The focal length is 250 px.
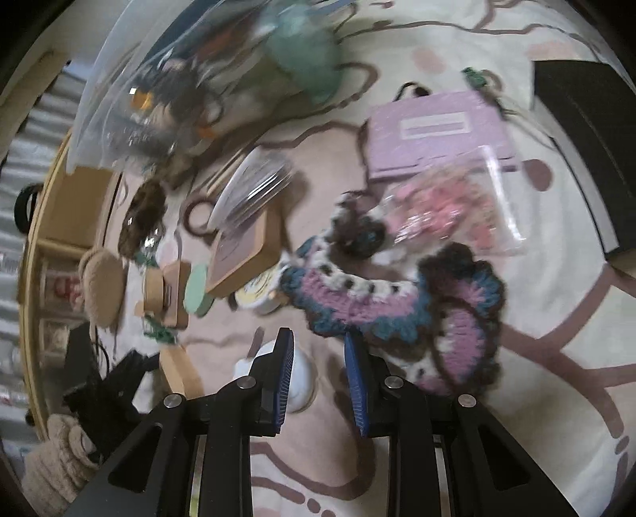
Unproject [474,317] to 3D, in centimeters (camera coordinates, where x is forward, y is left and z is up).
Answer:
(9.4, -6.9, -2.0)

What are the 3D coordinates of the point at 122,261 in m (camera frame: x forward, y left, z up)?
(0.394, 0.417, 0.026)

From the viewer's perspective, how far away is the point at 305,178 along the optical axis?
181 mm

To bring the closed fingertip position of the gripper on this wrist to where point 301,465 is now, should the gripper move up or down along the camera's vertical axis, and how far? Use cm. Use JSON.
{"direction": "down", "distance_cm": 9.5}

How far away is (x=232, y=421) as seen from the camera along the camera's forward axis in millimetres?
57

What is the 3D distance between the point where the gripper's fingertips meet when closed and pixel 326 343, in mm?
16

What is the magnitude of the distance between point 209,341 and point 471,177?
0.770 feet

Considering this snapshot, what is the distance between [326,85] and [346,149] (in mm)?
92

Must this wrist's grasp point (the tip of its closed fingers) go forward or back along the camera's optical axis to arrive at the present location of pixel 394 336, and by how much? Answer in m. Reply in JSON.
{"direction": "back", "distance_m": 0.025}

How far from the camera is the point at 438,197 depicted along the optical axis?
113 mm

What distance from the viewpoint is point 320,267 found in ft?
0.409

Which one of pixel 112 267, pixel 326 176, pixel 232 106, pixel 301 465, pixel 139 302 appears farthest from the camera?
pixel 112 267

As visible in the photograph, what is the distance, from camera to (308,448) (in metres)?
0.131

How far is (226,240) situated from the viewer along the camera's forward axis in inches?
7.16

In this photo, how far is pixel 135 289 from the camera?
0.343 meters

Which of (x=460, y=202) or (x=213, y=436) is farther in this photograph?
(x=460, y=202)

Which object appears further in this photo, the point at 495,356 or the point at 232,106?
the point at 232,106

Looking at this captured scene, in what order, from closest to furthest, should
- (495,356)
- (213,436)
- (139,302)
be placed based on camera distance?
(213,436), (495,356), (139,302)

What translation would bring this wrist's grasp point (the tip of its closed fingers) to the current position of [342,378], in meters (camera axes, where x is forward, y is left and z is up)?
(0.004, -0.012, -0.024)

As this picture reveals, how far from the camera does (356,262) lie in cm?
13.5

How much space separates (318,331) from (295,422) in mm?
73

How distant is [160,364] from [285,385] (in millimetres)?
233

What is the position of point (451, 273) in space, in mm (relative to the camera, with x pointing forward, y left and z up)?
(103, -62, 0)

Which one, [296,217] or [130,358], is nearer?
[296,217]

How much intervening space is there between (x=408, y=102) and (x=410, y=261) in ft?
0.379

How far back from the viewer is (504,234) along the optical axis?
3.85 inches

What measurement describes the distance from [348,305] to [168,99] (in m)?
0.257
